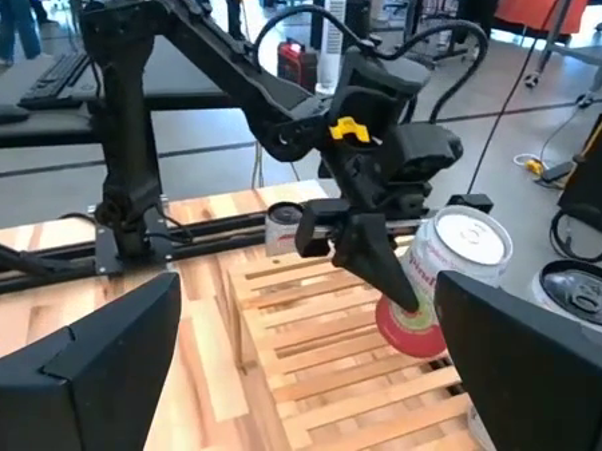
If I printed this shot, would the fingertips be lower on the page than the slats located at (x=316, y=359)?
No.

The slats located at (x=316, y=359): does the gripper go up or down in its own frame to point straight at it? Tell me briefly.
Move the gripper down.

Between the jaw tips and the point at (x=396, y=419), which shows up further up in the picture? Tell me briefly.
In the picture, the jaw tips appear further up.

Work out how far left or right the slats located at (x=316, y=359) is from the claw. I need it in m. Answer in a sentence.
The left-right offset of the slats located at (x=316, y=359) with respect to the end effector is 0.030 metres to the right.

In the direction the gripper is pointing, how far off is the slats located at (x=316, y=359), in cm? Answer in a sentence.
Along the gripper's pointing direction, the slats located at (x=316, y=359) lies ahead of the fingertips by 22.5 centimetres.

